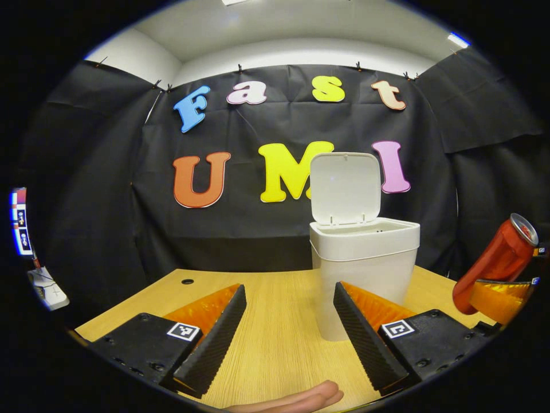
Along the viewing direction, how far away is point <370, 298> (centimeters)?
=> 10.1 centimeters.
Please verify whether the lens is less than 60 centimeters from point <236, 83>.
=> no
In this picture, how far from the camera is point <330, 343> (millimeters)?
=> Around 265 millimeters.
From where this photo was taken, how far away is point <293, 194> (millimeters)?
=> Depth: 762 millimeters.
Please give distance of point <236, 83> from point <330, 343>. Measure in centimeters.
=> I get 126.8 centimeters.
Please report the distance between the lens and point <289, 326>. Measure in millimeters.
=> 345 millimeters.
